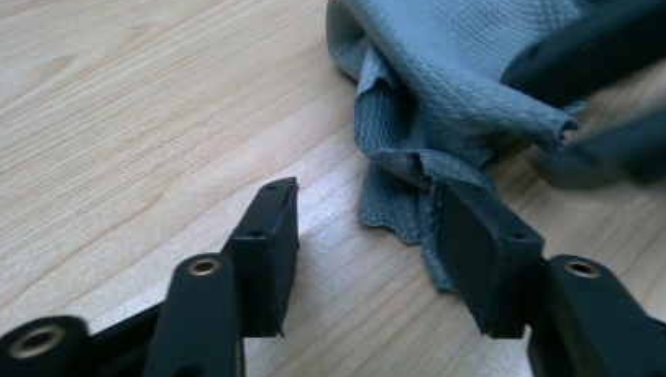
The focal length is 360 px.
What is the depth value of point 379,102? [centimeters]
9 cm.
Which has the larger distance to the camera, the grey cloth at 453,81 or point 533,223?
Point 533,223.
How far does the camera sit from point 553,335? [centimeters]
6 cm.
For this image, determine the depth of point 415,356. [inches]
4 in.
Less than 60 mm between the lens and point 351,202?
No.
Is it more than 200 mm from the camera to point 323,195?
No.
